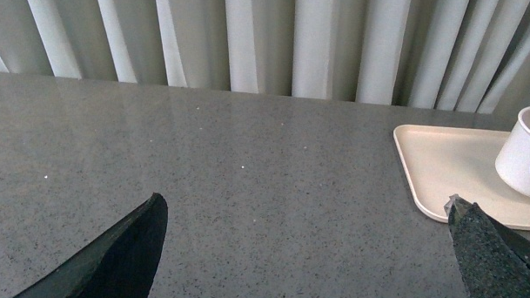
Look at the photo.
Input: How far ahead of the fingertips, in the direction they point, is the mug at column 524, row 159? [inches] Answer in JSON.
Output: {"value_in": 9.9}
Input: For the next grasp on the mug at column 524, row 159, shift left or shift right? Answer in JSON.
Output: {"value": "right"}
